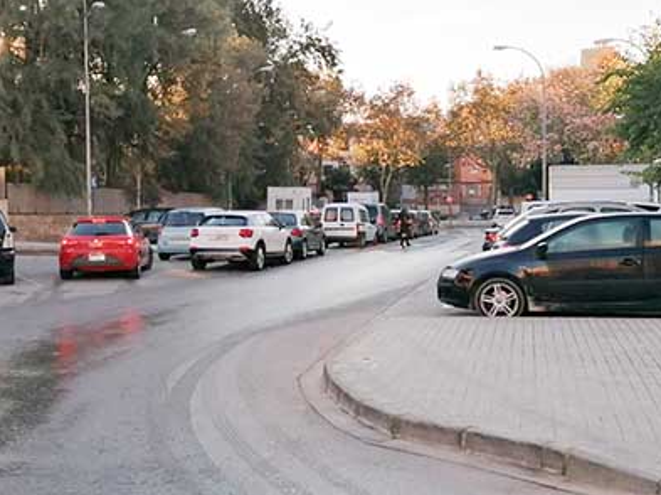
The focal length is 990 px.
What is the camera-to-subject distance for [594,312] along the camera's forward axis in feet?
46.4

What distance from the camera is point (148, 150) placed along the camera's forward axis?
45.8 meters

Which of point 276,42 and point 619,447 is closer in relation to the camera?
point 619,447

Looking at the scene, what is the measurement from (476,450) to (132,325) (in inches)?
316

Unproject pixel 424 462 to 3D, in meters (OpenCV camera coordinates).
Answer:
(0.62, 1.43, 6.75)

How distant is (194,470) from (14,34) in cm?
3624

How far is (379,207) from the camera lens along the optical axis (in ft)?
153

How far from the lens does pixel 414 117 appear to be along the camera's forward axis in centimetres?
7278

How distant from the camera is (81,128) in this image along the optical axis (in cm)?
4244

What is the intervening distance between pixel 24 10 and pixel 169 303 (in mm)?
25967

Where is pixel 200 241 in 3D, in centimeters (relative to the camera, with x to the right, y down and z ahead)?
(-338, -15, 2578)

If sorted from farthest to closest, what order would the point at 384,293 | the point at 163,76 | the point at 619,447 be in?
the point at 163,76
the point at 384,293
the point at 619,447

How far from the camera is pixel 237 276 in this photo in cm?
2376

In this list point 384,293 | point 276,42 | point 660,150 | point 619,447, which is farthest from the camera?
point 276,42

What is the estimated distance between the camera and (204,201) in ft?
177

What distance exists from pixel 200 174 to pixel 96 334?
38.9 m

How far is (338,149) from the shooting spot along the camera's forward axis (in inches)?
3083

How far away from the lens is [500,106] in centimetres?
7426

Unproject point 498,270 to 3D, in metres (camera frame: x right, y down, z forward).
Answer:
(2.38, 0.32, 14.32)

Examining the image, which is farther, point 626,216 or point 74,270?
point 74,270

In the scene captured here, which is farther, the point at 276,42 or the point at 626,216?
the point at 276,42

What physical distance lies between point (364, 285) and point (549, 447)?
48.4 ft

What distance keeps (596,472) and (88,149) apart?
1334 inches
